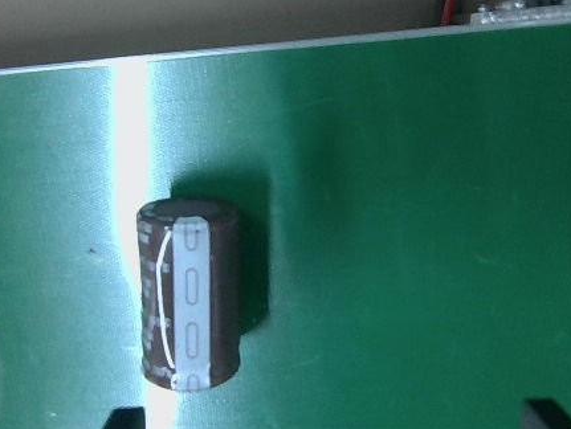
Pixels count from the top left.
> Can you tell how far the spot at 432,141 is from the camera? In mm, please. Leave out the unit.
175
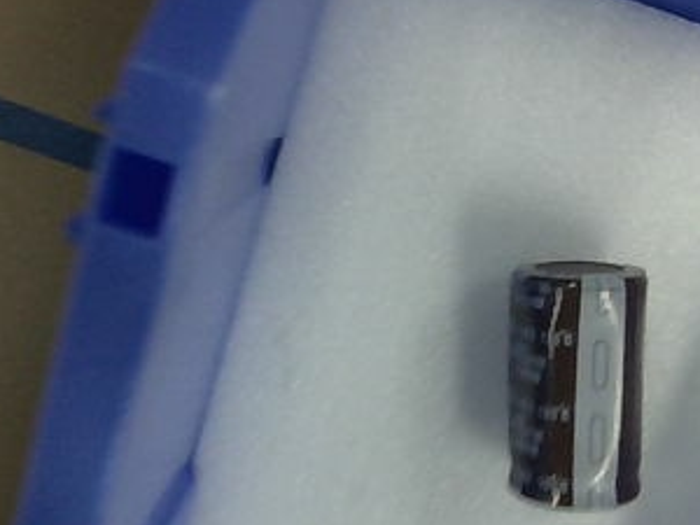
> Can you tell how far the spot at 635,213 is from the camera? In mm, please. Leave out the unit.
268
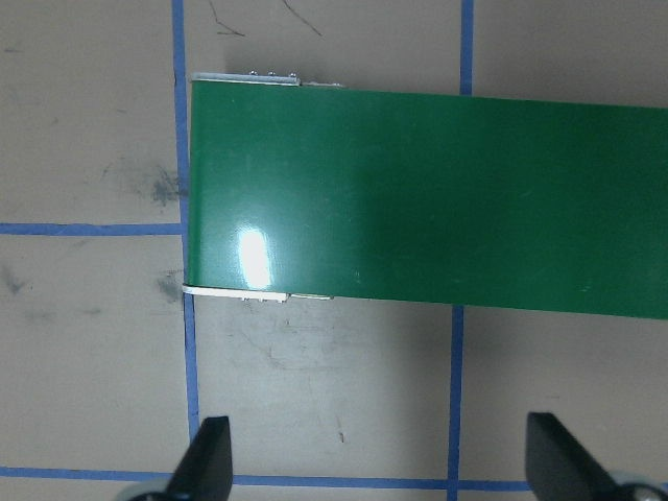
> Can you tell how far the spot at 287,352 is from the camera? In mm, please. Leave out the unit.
440
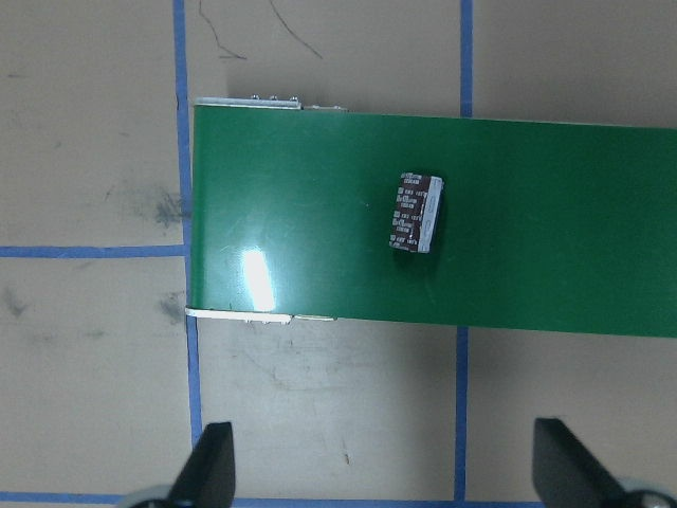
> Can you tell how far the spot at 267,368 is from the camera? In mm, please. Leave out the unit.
444
